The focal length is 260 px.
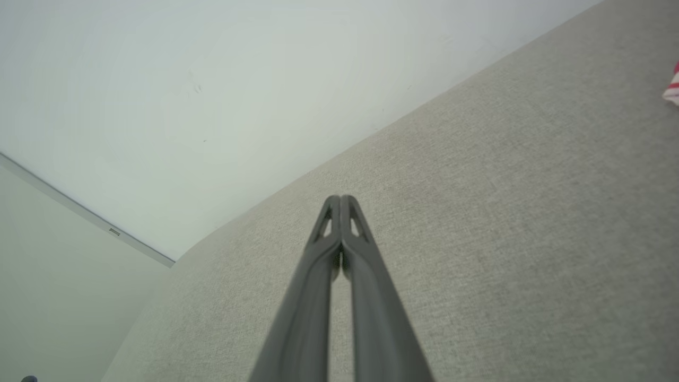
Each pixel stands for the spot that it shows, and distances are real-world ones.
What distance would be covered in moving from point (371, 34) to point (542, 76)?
31.9 cm

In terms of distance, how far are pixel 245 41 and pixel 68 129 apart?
61.2 cm

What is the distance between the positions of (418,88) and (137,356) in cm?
70.6

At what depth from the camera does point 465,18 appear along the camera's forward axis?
45.2cm

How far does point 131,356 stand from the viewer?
0.423 meters

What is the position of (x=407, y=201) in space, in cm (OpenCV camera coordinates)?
(6.8, 1.3, 25.6)

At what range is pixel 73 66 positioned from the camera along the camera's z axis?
58.0cm

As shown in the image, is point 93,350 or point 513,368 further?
point 93,350

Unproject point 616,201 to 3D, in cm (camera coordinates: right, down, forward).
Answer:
(16.7, 0.8, 14.7)

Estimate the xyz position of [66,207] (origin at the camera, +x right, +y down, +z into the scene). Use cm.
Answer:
(-94.0, 6.7, 85.5)

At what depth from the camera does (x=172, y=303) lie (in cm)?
46.1

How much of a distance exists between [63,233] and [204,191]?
0.541m

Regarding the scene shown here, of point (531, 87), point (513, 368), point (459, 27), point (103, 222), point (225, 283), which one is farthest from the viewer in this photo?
point (103, 222)

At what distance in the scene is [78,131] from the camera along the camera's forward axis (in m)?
0.693

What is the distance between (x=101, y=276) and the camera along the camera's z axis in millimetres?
860

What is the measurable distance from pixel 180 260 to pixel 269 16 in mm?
619

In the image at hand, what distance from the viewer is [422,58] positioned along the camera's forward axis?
1.638ft

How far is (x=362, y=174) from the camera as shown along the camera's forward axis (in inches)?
13.74

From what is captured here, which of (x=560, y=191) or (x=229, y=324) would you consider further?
(x=229, y=324)

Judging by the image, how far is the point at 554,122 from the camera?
0.694ft

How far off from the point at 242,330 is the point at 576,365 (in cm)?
28.2

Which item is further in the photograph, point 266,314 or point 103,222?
point 103,222

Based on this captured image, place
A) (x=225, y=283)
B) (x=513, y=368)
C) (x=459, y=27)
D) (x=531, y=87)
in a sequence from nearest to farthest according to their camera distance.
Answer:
(x=513, y=368)
(x=531, y=87)
(x=225, y=283)
(x=459, y=27)
